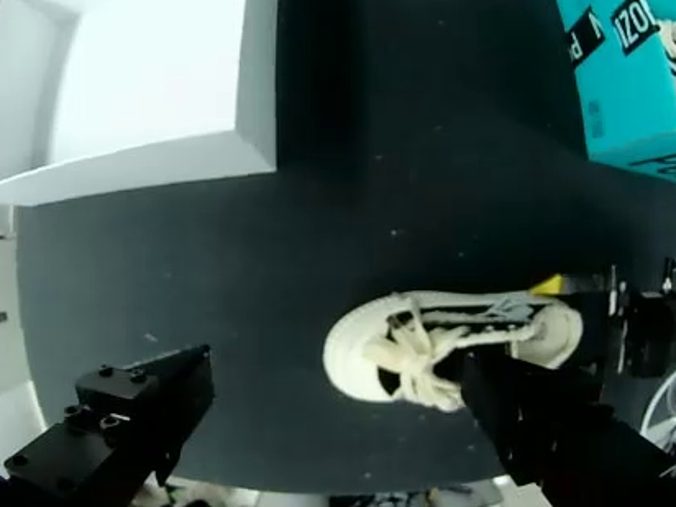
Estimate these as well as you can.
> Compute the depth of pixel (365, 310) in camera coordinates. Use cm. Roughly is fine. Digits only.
32
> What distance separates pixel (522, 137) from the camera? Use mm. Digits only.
331
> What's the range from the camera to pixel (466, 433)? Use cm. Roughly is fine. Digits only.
35
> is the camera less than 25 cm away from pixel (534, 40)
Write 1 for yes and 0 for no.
0
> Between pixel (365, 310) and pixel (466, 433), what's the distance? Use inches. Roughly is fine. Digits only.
8
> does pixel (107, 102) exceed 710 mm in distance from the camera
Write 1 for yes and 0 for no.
0
